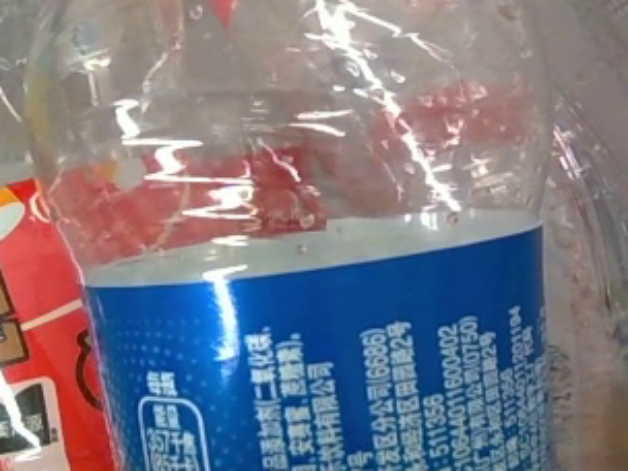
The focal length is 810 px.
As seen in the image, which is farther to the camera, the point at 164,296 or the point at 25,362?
the point at 25,362

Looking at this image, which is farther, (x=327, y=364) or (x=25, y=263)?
(x=25, y=263)

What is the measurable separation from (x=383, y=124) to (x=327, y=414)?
1.09 inches

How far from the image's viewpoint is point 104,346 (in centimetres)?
8.4

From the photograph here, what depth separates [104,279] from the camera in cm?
8.2

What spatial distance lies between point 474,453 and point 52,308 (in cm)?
6.4

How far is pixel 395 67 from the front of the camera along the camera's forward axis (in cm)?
7.9

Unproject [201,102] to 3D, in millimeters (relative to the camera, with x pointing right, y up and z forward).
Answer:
(-11, 13, 79)

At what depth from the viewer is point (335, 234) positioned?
74 millimetres

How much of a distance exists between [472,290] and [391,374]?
11 mm

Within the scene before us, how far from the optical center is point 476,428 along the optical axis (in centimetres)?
7.6

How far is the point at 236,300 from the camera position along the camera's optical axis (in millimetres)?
72

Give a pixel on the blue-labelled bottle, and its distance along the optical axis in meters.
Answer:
(308, 381), 0.072 meters

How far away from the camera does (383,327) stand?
0.072 m

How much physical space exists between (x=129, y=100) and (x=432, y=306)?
0.037 meters

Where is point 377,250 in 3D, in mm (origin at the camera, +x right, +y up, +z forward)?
(6, -1, 73)

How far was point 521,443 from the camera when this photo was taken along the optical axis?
3.16 inches
